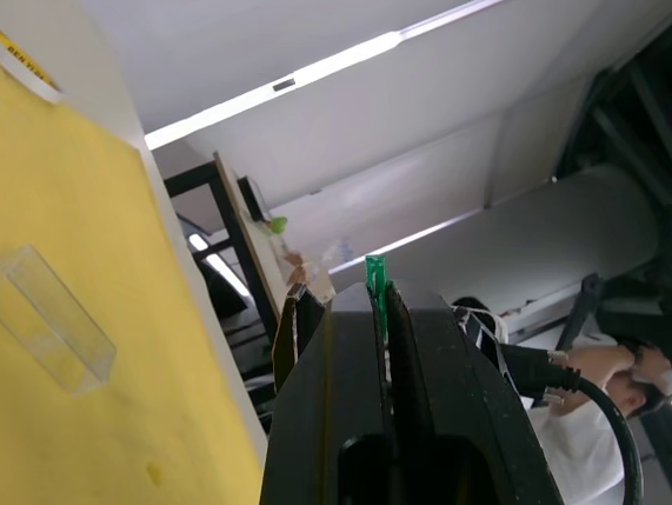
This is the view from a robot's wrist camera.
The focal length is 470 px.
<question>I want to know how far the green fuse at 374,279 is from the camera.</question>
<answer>I'd say 9.1 cm.</answer>
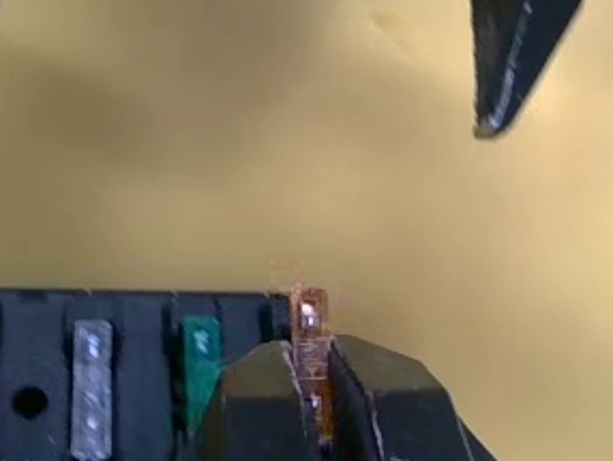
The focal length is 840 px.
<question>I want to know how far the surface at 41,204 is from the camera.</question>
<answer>I'd say 15.6 cm.</answer>
